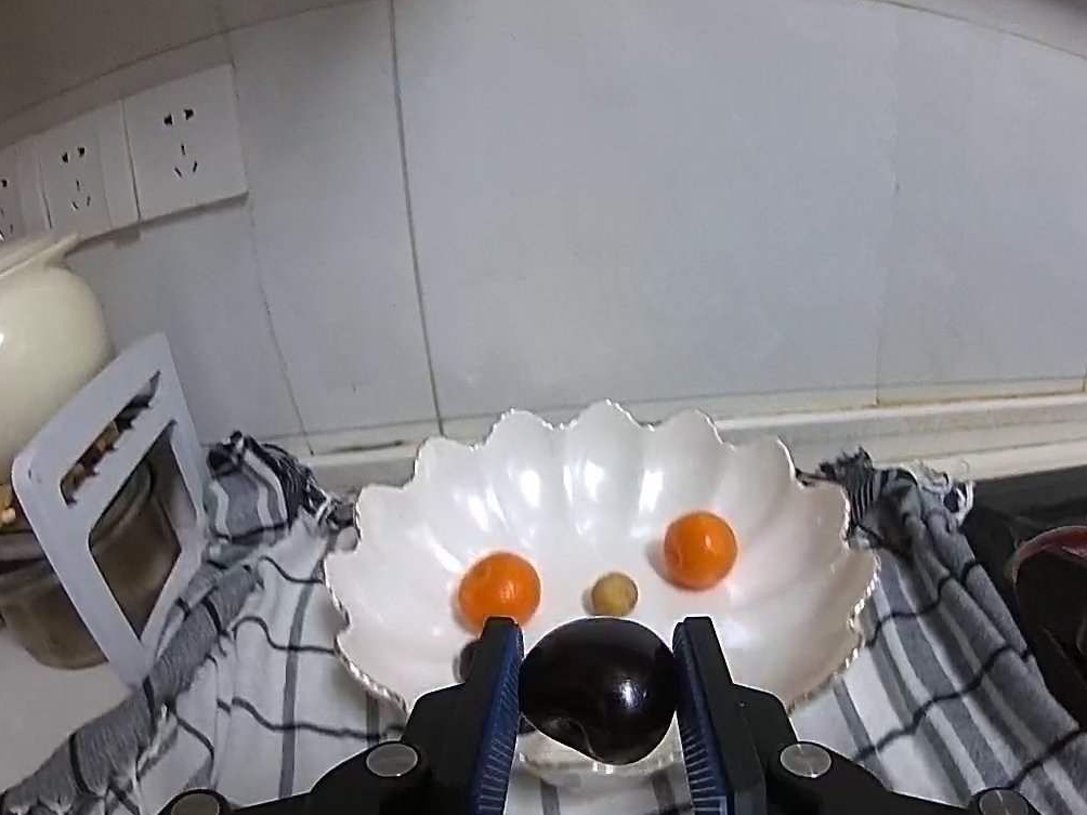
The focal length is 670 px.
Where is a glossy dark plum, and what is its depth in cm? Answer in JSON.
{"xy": [601, 680], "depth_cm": 11.1}
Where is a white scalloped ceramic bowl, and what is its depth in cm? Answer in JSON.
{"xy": [589, 495], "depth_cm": 44.7}
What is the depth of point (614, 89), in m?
0.364
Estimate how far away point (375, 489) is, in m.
0.376
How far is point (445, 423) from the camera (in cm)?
47.4
